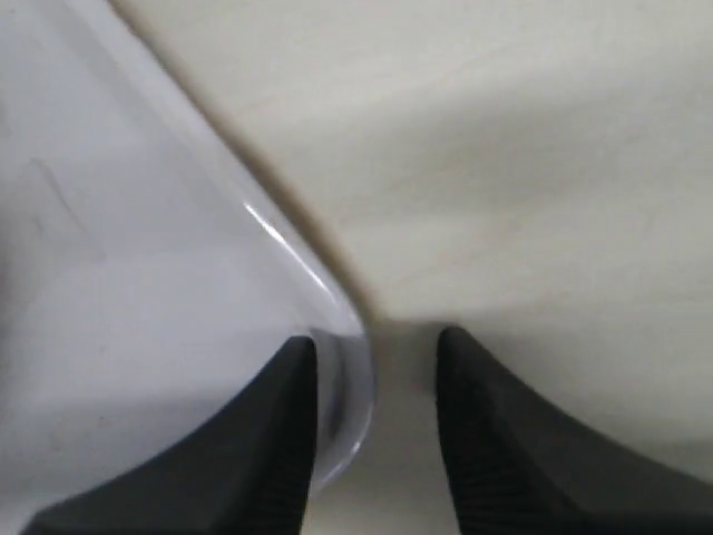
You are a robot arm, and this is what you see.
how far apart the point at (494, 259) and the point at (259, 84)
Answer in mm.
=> Close to 63 millimetres.
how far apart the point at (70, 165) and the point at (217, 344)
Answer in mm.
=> Close to 56 millimetres.
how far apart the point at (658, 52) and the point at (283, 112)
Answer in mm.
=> Close to 75 millimetres.
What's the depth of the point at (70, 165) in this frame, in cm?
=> The depth is 13.3 centimetres.
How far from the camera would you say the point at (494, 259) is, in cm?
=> Depth: 11.5 centimetres.
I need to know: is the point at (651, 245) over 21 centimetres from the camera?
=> no
